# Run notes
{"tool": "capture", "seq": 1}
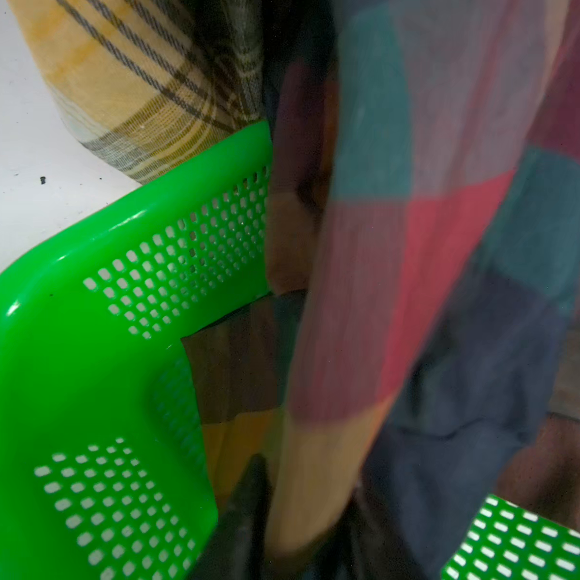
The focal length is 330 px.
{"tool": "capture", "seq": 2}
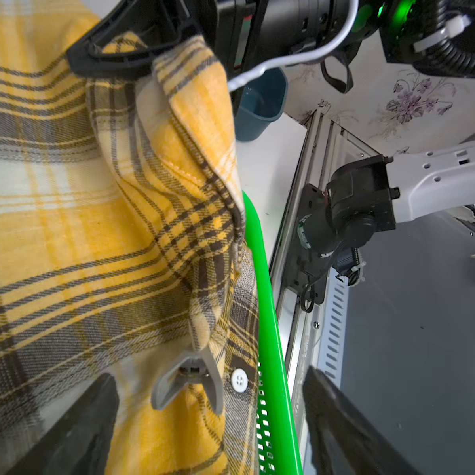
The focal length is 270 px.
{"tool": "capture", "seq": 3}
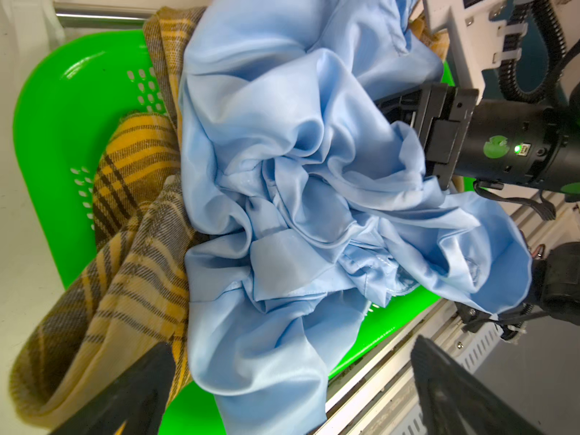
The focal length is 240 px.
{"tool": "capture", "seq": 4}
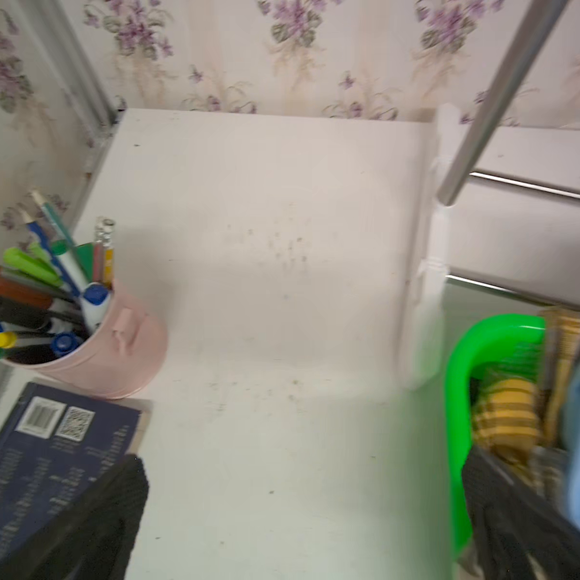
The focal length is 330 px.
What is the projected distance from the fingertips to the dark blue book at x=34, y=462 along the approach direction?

12.9 cm

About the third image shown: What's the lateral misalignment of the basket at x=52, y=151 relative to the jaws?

Left: 14.8 cm

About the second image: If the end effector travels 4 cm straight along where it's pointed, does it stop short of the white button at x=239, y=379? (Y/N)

Y

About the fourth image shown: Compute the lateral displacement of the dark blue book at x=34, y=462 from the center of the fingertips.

Left: 24.1 cm

